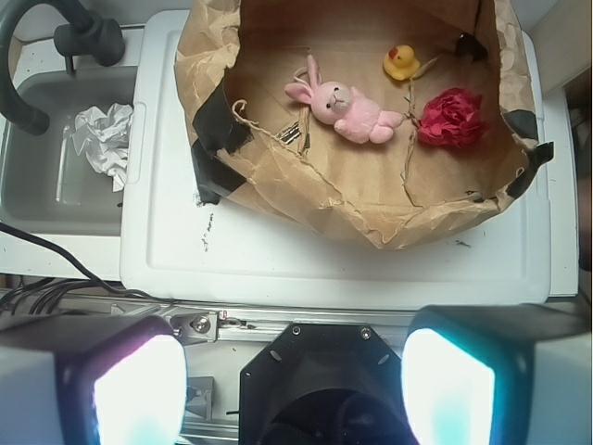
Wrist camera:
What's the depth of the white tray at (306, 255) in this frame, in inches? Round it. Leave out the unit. 11
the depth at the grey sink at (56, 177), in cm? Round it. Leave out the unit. 32
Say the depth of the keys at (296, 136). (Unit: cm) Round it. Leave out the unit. 29
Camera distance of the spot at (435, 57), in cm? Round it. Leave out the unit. 29
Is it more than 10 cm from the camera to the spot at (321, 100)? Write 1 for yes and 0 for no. 1
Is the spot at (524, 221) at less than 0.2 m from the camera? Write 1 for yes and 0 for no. 0
